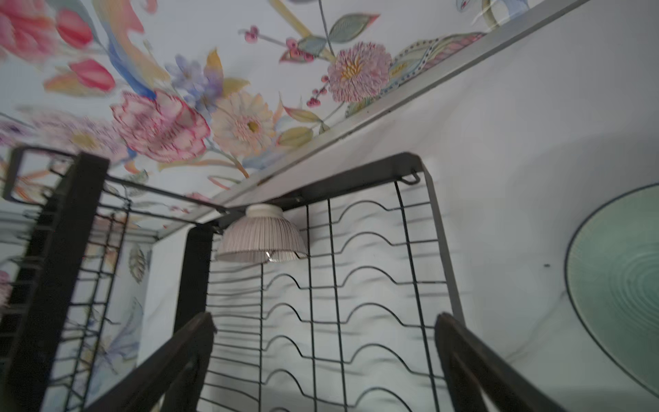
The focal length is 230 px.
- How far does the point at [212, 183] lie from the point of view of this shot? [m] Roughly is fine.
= 0.51
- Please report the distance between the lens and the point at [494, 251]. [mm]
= 211
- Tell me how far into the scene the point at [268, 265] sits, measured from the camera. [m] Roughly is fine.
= 0.35
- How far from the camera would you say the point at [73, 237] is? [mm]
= 148
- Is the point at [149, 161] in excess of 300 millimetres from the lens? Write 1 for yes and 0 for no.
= 1
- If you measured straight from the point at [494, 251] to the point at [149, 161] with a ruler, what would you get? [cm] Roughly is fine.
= 53
